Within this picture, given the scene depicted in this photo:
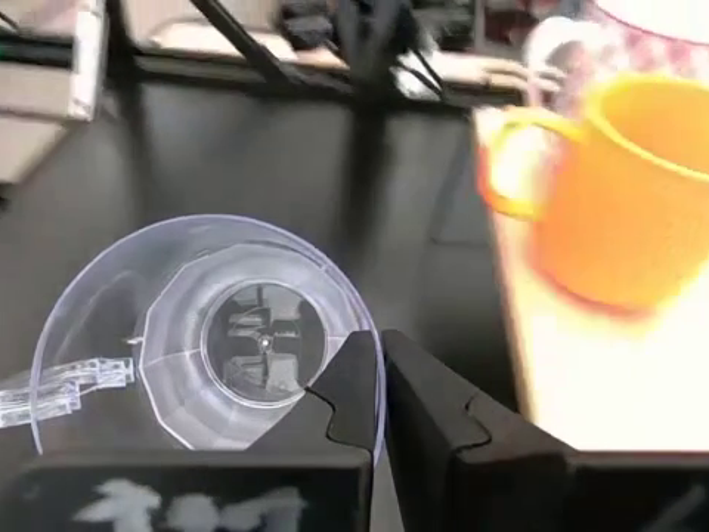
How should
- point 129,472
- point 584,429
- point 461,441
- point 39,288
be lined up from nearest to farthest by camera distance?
point 129,472 → point 461,441 → point 584,429 → point 39,288

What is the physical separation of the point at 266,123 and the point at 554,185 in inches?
17.72

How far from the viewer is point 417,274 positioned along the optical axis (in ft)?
1.520

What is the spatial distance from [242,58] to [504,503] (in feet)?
2.491

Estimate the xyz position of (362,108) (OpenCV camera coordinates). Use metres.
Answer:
(0.010, -0.216, 0.660)

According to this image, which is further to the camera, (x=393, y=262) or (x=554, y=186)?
(x=393, y=262)

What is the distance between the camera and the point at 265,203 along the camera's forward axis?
51.0 centimetres

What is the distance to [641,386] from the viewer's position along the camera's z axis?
22.9 centimetres

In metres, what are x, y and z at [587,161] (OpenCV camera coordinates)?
(0.103, -0.046, 0.219)

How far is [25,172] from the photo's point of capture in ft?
1.671

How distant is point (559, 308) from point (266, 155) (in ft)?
1.337

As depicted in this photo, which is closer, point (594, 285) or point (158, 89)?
point (594, 285)

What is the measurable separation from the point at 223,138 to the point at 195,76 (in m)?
0.160

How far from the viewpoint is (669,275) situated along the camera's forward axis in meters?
0.232

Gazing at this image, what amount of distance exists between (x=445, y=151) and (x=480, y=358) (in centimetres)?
29.9

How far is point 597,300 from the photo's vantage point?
25.5 centimetres

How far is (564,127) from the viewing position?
0.748 feet

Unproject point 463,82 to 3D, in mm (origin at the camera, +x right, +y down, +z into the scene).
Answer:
(159, -270, 712)

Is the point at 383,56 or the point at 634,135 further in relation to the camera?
the point at 383,56

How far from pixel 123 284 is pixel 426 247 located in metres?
0.383

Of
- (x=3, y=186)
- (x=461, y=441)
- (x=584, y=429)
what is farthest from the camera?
(x=3, y=186)

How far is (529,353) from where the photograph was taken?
234 millimetres

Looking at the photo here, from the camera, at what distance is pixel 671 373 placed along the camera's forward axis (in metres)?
0.236
